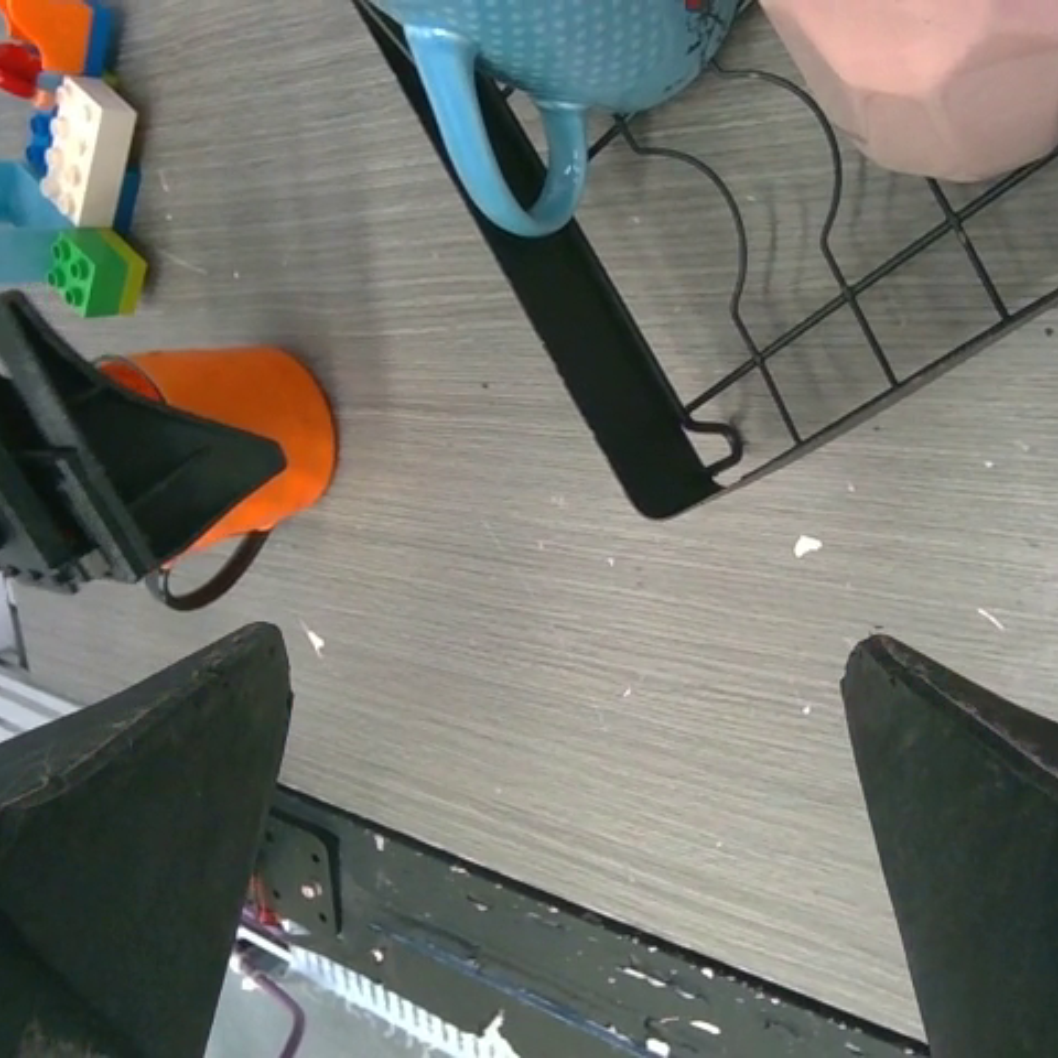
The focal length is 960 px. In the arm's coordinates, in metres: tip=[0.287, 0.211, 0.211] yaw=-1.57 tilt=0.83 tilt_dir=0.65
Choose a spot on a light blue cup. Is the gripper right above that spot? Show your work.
Light blue cup: pixel (591, 54)
Going straight down, the gripper lands at: (911, 472)
Offset right in the picture: about -0.072 m
Offset up in the picture: about 0.119 m
Picture right, in the arm's axes = (cos(yaw), sin(yaw)) = (cos(-1.57), sin(-1.57)) = (0.001, -1.000)
Picture up, in the arm's axes = (-sin(yaw), cos(yaw)) = (1.000, 0.001)
Move = offset right * picture right + offset up * picture up = -0.072 * (0.001, -1.000) + 0.119 * (1.000, 0.001) = (0.119, 0.072) m
New position = tip + move = (0.287, 0.211) + (0.119, 0.072) = (0.406, 0.283) m
Length of the move = sqrt(0.119^2 + 0.072^2) = 0.139 m
Lined up (within 0.02 m)? 0.139 >= 0.02, so no
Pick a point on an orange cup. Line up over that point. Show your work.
Orange cup: pixel (247, 386)
Going straight down, the gripper lands at: (911, 472)
Offset right in the picture: about -0.277 m
Offset up in the picture: about 0.018 m
Picture right, in the arm's axes = (cos(yaw), sin(yaw)) = (cos(-1.57), sin(-1.57)) = (0.001, -1.000)
Picture up, in the arm's axes = (-sin(yaw), cos(yaw)) = (1.000, 0.001)
Move = offset right * picture right + offset up * picture up = -0.277 * (0.001, -1.000) + 0.018 * (1.000, 0.001) = (0.018, 0.277) m
New position = tip + move = (0.287, 0.211) + (0.018, 0.277) = (0.305, 0.488) m
Length of the move = sqrt(0.018^2 + 0.277^2) = 0.278 m
Lined up already (within 0.02 m)? 0.278 >= 0.02, so no
